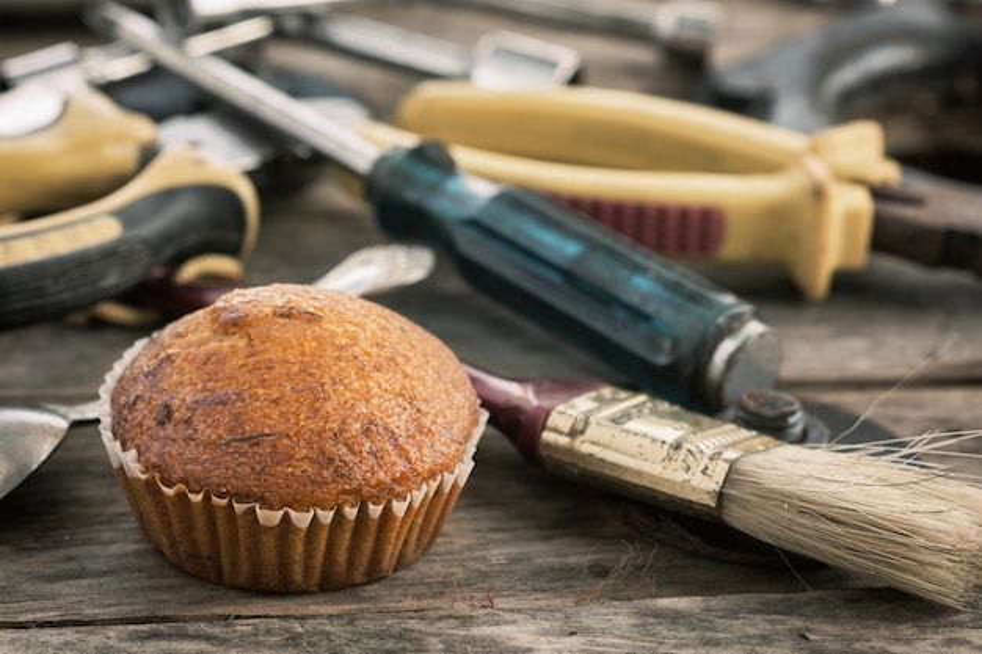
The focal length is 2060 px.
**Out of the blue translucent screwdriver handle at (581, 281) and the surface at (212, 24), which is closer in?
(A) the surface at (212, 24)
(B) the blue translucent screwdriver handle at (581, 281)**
(B) the blue translucent screwdriver handle at (581, 281)

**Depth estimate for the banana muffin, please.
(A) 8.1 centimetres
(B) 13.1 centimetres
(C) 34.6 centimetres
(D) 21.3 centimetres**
(C) 34.6 centimetres

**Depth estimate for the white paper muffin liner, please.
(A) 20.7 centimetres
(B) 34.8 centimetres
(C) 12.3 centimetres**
(B) 34.8 centimetres

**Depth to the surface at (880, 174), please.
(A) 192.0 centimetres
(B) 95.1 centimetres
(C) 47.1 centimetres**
(C) 47.1 centimetres

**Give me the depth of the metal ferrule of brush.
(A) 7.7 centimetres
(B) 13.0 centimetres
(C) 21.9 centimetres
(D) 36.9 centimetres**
(D) 36.9 centimetres

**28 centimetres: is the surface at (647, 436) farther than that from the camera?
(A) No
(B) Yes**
(B) Yes

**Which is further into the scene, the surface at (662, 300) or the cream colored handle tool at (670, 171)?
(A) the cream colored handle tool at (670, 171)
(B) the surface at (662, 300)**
(A) the cream colored handle tool at (670, 171)

